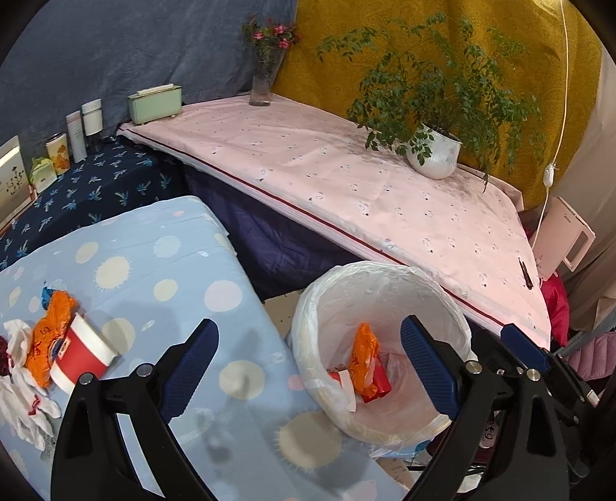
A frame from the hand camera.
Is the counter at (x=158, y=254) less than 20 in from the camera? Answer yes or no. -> yes
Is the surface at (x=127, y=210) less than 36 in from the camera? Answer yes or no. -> yes
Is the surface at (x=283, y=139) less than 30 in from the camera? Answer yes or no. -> yes
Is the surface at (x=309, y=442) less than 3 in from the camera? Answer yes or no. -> no
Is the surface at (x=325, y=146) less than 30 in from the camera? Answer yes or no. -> yes
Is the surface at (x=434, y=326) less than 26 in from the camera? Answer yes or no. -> yes
